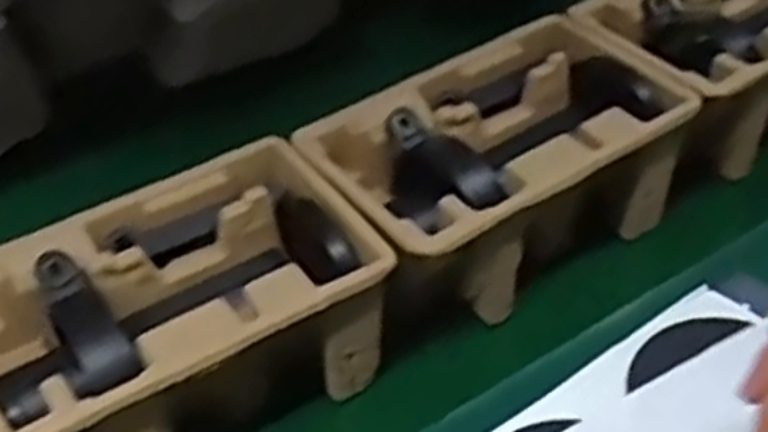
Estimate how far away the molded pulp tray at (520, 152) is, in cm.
66.1
